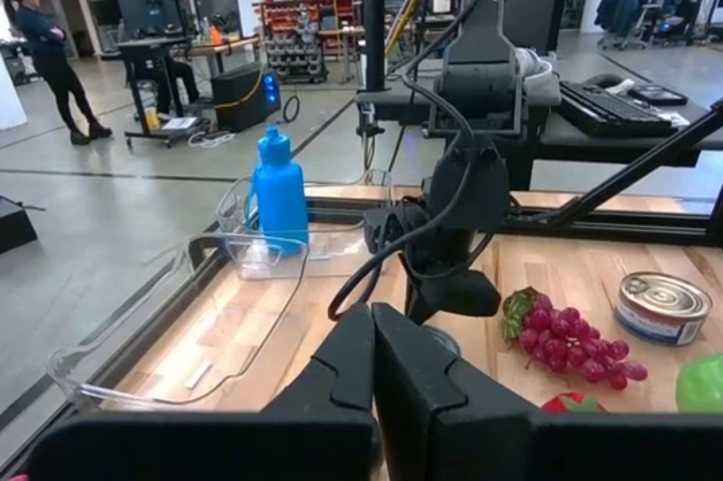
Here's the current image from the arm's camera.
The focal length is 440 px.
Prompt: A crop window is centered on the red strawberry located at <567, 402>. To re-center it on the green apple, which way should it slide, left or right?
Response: Right.

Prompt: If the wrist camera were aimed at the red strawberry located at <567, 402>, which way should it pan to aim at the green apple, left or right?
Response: Right.

